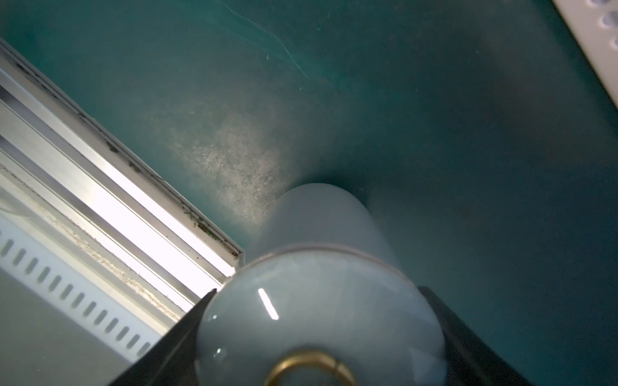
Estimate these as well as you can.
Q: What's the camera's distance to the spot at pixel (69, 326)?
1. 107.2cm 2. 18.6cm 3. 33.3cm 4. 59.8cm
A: 2
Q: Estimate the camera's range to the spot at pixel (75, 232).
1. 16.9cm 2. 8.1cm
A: 1
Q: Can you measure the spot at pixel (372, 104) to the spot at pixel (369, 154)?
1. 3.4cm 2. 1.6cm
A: 1
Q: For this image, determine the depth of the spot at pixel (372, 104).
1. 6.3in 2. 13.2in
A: 1
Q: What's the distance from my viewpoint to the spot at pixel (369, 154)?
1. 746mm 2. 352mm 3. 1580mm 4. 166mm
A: 4
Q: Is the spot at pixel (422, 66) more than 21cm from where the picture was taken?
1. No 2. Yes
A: 1
